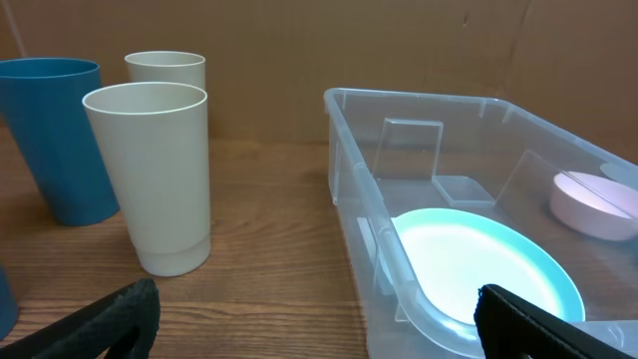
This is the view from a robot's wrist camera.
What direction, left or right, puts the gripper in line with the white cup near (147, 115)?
left
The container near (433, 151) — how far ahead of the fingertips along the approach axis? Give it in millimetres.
about 395mm
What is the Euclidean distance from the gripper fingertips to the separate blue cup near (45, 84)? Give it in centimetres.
about 32.2cm
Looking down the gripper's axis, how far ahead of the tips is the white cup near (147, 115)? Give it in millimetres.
about 149mm
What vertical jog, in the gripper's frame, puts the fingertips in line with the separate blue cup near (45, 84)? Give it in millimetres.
25mm up
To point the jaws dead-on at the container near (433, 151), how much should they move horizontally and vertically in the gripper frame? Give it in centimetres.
17.2cm right / 10.6cm down
